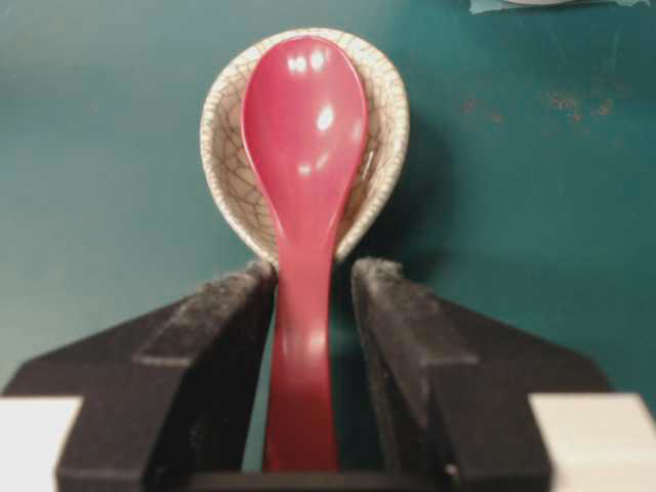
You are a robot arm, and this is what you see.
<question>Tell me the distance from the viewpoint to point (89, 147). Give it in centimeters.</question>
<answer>23.4 centimeters</answer>
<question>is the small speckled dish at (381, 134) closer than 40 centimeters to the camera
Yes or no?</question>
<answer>yes</answer>
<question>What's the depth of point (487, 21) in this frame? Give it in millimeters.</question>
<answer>247 millimeters</answer>
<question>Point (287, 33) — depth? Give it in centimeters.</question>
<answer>20.9 centimeters</answer>
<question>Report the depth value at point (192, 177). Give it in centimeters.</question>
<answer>22.1 centimeters</answer>
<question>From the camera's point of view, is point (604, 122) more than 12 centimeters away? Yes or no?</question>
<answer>yes</answer>
